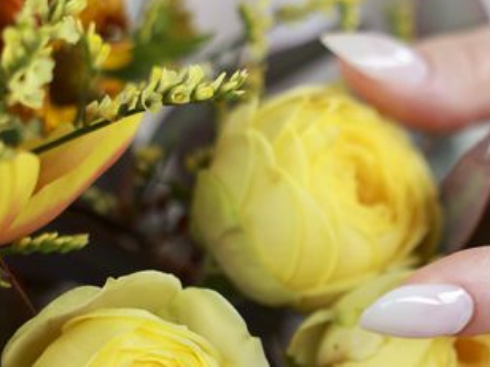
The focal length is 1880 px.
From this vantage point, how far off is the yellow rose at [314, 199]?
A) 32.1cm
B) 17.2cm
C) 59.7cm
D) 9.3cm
A)
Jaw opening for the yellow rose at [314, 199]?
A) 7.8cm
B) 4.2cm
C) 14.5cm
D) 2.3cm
B)
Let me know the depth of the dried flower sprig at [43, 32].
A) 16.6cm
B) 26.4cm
B)
